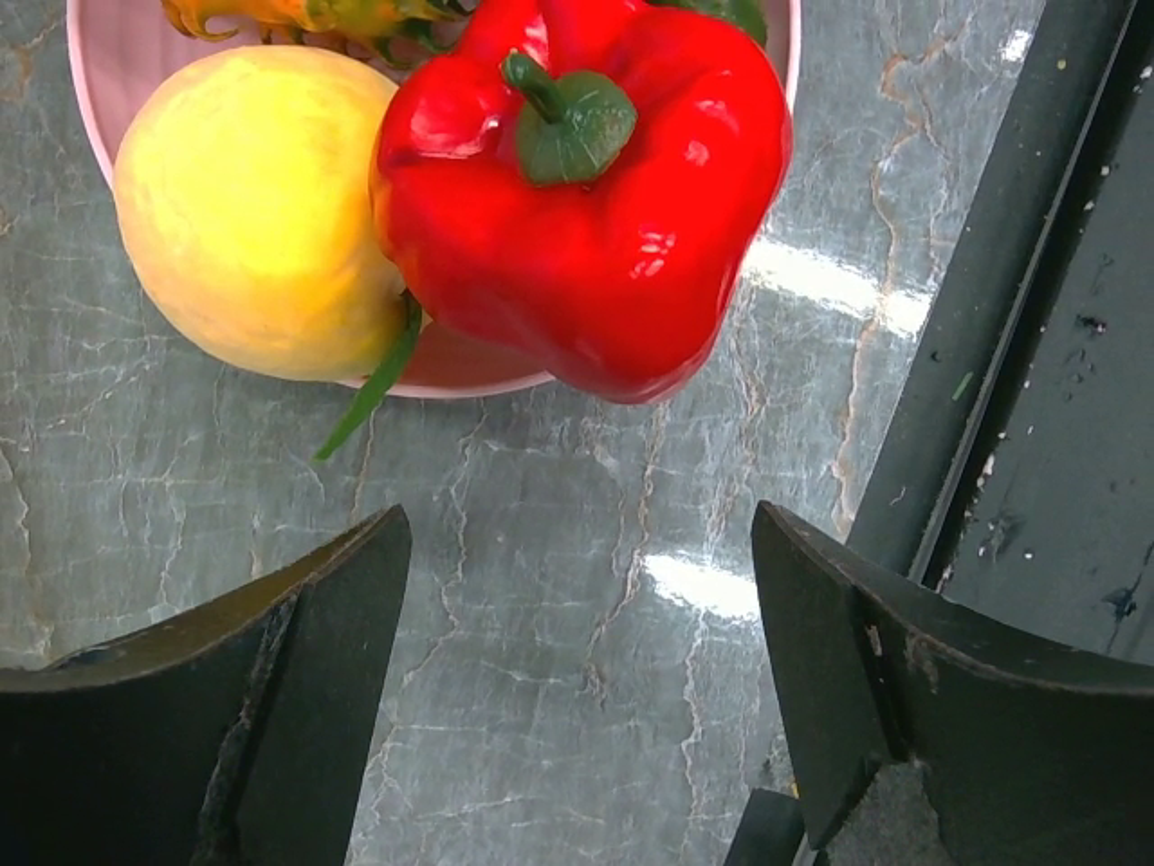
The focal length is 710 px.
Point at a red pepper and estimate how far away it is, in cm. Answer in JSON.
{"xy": [579, 166], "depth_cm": 11.5}
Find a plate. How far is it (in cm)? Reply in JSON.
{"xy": [127, 46], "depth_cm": 20.2}
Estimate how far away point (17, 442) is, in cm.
22.6
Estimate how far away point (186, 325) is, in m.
0.158
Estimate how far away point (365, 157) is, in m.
0.145
